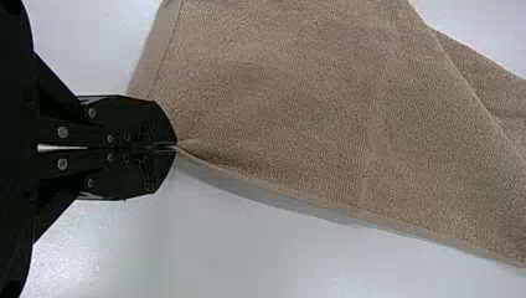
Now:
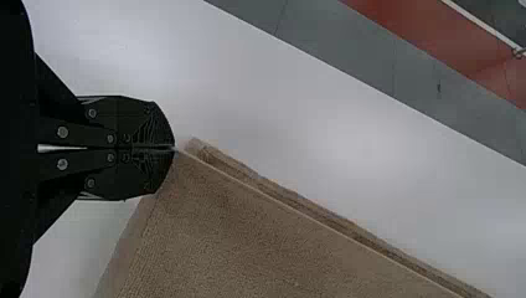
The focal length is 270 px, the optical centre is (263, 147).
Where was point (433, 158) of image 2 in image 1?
out of view
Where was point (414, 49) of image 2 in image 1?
out of view
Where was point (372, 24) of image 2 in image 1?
out of view
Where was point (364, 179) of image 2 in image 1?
out of view
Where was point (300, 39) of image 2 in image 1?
out of view
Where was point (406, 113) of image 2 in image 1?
out of view
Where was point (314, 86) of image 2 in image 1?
out of view
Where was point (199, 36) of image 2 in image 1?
out of view
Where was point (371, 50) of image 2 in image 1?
out of view
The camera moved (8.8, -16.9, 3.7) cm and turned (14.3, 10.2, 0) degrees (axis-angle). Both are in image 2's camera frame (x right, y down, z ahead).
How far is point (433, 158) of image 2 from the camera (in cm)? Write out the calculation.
In image 1: out of view, so can't triangulate
Depth ≈ 39.7 cm
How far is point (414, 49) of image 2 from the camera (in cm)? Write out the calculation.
In image 1: out of view, so can't triangulate
Depth ≈ 201.1 cm
